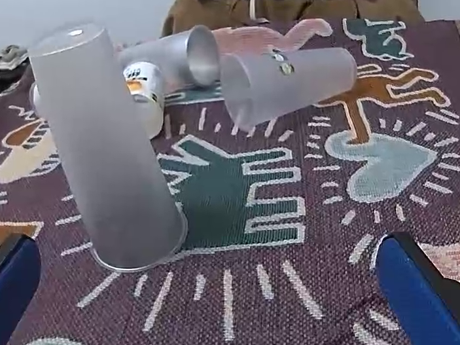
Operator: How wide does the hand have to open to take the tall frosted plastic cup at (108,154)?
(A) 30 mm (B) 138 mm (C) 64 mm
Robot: C
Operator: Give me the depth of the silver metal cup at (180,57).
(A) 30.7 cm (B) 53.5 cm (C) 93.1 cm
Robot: B
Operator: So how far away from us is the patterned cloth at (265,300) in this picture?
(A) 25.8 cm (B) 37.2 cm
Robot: A
